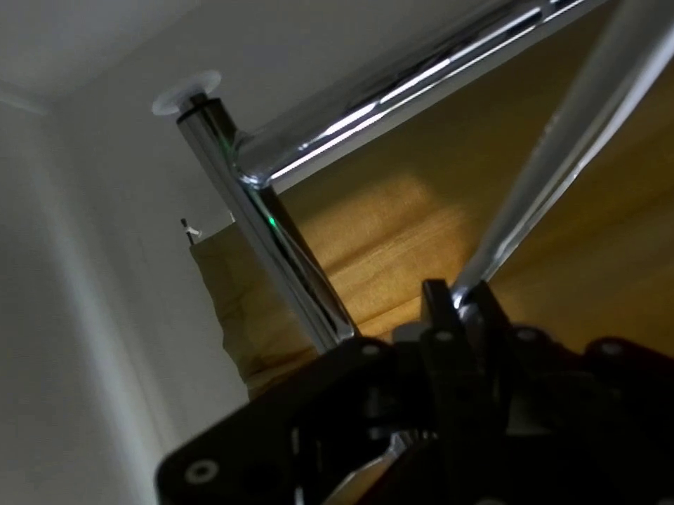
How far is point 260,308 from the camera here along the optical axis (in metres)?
1.455

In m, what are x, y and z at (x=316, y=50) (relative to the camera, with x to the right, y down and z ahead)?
(-0.057, -0.580, 1.485)

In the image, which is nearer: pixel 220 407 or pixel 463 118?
pixel 463 118

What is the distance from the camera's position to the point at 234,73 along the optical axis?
157.6 cm

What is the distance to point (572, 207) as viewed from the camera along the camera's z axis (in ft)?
4.163

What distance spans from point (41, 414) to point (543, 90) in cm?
145.7

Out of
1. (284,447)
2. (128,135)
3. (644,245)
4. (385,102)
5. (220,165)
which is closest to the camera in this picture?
(284,447)

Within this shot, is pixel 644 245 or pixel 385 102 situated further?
pixel 644 245

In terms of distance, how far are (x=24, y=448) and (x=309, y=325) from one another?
1245 mm

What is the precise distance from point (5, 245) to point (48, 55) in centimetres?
62.2

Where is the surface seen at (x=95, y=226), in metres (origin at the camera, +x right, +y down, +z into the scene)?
(-0.797, -0.084, 1.740)

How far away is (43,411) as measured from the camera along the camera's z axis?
1293 mm

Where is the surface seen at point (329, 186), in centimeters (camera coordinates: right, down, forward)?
(-1.9, -17.7, 139.0)

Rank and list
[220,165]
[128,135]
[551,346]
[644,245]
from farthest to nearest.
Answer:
1. [128,135]
2. [644,245]
3. [220,165]
4. [551,346]

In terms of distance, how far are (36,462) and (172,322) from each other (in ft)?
1.757

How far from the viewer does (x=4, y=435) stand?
118.6cm

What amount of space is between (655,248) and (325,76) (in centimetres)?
97.3

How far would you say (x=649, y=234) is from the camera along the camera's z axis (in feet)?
3.927

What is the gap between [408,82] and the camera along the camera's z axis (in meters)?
0.222

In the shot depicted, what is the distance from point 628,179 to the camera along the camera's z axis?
1.229 m

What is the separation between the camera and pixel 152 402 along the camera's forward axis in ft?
5.240

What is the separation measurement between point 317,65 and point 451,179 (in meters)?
0.526

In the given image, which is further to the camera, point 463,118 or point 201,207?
point 201,207
